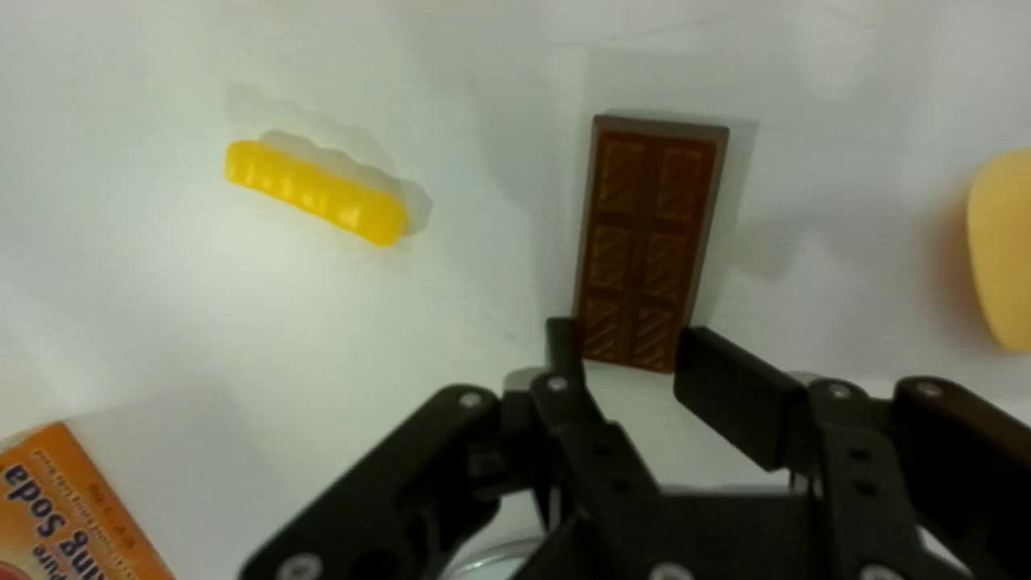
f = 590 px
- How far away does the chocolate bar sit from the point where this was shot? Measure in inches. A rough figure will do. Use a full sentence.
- The image puts the chocolate bar at a depth of 6 inches.
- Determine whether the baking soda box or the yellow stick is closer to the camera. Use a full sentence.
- Between the baking soda box and the yellow stick, the one more in the foreground is the yellow stick.
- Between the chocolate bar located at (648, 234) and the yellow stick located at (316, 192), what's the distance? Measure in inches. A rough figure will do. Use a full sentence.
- The estimated distance from the yellow stick to the chocolate bar is 4 inches.
